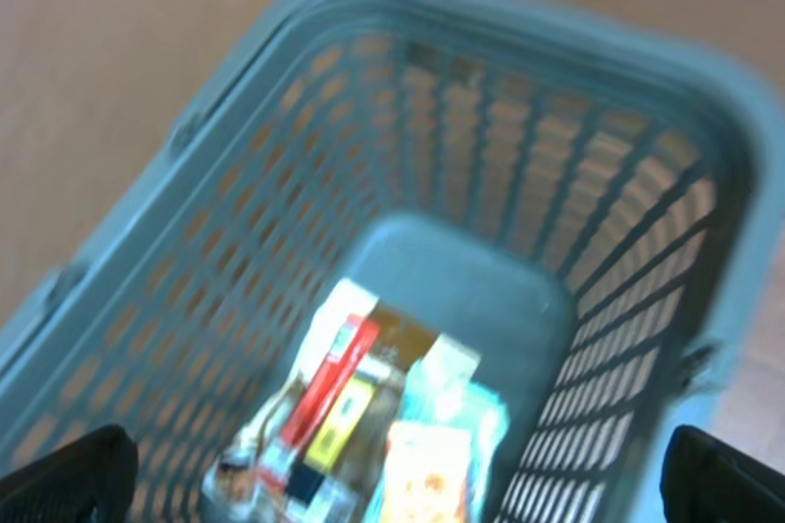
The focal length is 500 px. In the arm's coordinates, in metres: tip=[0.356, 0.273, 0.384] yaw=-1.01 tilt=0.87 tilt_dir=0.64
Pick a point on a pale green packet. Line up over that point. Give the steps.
Pale green packet: at (451, 404)
Where the gripper would land: (418, 483)
Error right in the image ≈ 0.023 m
Error up in the image ≈ 0.052 m
Image right, in the arm's axes = (cos(yaw), sin(yaw)) = (cos(-1.01), sin(-1.01)) = (0.532, -0.847)
Image up, in the arm's axes = (-sin(yaw), cos(yaw)) = (0.847, 0.532)
Move = error right · image right + error up · image up = 0.023 · (0.532, -0.847) + 0.052 · (0.847, 0.532) = (0.056, 0.008) m
New position = tip + move = (0.356, 0.273) + (0.056, 0.008) = (0.412, 0.281) m
Length of the move = √(0.056² + 0.008²) = 0.057 m
Lined up already (within 0.02 m)? 0.057 ≥ 0.02, so no
